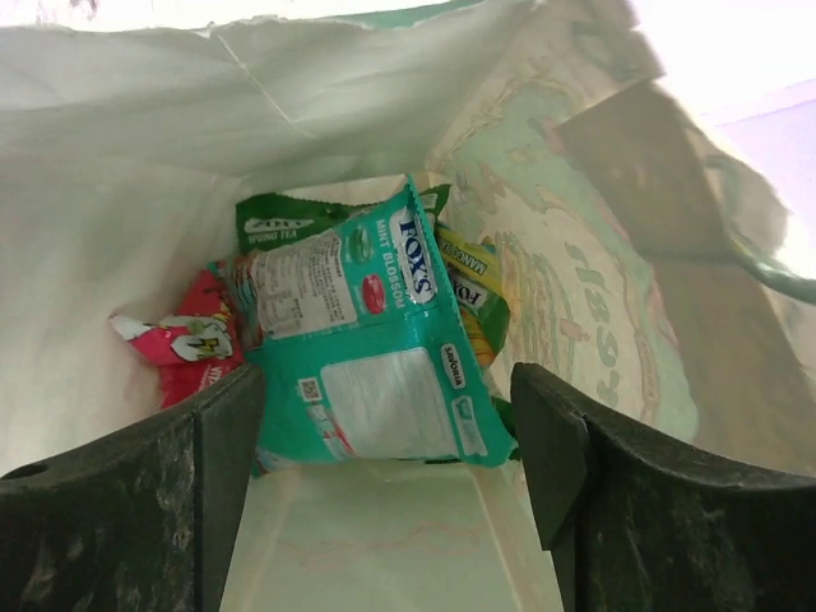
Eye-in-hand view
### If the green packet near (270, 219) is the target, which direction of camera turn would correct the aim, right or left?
Left.

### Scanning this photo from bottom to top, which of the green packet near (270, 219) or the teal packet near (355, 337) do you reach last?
The green packet.

